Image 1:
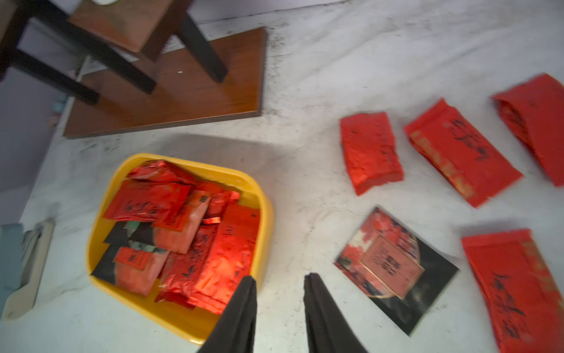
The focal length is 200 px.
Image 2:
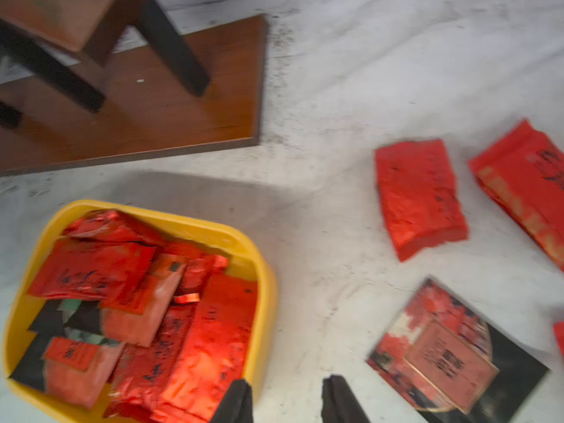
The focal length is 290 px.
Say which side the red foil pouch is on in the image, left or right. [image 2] left
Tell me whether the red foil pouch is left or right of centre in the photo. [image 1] left
